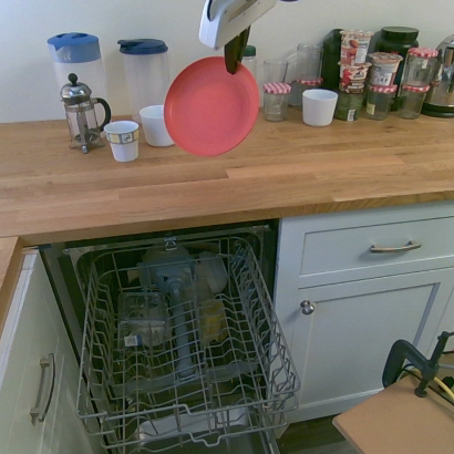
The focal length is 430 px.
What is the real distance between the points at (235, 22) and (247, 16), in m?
0.039
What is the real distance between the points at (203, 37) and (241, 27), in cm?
8.1
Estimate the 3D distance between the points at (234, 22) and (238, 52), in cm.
9.7
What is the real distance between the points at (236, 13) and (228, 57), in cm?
11.6
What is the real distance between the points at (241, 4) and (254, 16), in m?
0.059
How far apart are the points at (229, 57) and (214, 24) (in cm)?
14.0
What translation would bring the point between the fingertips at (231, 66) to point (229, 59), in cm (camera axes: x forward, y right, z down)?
-2.6, -0.4, -0.3
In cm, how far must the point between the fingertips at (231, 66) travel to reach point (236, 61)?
2.8
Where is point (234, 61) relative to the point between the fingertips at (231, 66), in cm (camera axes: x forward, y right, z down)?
-2.9, 0.4, 0.3
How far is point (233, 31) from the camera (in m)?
0.715
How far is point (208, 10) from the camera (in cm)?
65.0
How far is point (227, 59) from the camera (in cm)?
81.7
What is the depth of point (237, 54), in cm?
79.9
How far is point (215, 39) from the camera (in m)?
0.687
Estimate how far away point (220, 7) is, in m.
0.653
